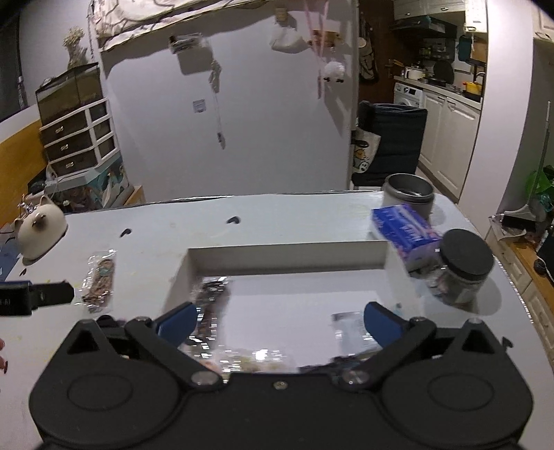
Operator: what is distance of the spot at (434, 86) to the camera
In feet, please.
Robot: 5.6 feet
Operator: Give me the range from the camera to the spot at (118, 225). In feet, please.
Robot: 1.8 feet
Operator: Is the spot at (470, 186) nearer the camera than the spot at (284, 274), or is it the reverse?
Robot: The spot at (284, 274)
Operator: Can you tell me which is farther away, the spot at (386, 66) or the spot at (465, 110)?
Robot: The spot at (386, 66)
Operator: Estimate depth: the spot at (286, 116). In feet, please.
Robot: 3.4 feet
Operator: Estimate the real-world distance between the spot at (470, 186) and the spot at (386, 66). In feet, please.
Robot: 6.5 feet
